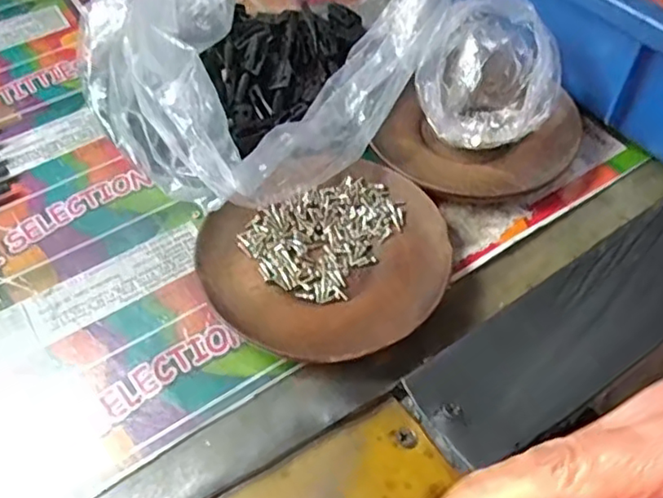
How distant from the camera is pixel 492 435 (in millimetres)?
247

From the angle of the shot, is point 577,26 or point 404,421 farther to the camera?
point 577,26

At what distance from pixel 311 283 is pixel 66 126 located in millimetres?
186

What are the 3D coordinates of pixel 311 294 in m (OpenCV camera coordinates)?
(-0.009, 0.021, 0.285)

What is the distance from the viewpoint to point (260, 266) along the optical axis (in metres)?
0.29

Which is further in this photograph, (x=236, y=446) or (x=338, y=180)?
(x=338, y=180)

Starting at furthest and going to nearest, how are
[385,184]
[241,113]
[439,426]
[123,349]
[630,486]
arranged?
[241,113], [385,184], [123,349], [439,426], [630,486]

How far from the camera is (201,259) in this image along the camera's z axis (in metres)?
0.28

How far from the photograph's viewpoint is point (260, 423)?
0.831 ft

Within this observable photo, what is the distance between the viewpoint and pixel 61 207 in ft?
1.08

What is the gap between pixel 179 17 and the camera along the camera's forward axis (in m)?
0.33

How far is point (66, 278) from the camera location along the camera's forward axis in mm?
302

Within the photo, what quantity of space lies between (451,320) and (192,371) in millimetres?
118

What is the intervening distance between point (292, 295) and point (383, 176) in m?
0.08

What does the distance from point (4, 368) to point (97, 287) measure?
0.05 meters

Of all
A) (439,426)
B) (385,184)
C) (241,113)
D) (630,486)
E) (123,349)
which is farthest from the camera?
(241,113)

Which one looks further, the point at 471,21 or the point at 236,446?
the point at 471,21

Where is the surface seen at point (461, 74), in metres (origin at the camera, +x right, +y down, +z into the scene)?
(0.072, -0.096, 0.343)

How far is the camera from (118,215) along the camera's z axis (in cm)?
32.6

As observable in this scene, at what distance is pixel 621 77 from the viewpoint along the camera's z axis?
1.024ft

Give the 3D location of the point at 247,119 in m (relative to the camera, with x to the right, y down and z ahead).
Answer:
(-0.048, -0.074, 0.357)

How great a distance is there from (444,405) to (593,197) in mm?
147

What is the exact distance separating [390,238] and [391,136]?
0.07m
